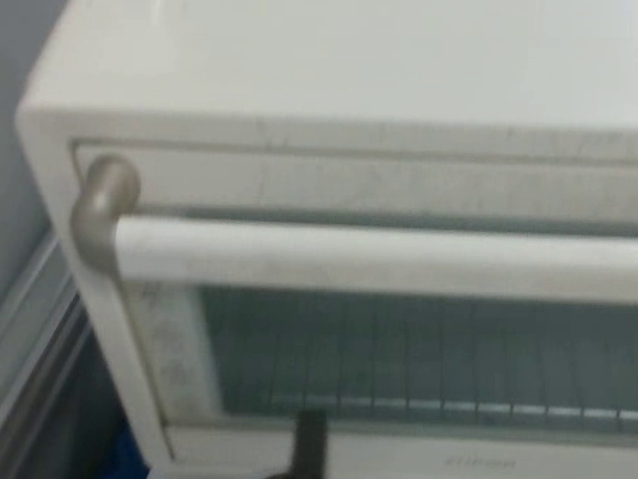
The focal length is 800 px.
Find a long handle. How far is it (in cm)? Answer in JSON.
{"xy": [451, 260], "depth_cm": 30.7}
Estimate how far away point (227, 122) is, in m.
0.309
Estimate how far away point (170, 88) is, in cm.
31.4
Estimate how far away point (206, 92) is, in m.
0.313
